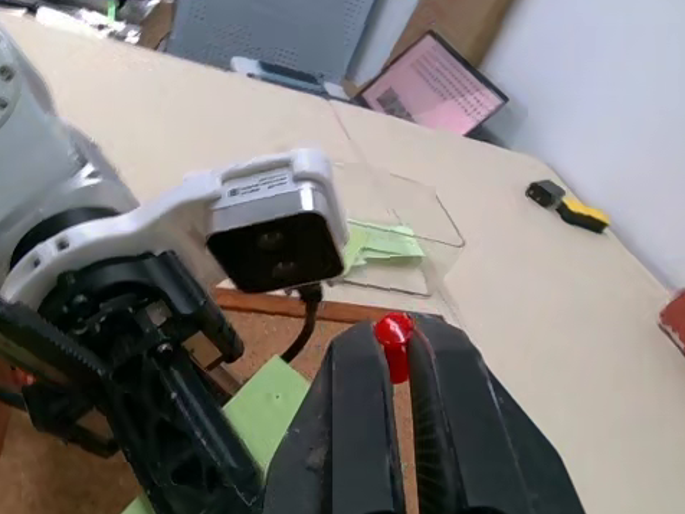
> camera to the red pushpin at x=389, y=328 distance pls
94 mm
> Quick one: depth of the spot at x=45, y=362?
144 mm
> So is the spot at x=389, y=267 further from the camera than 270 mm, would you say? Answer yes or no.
yes
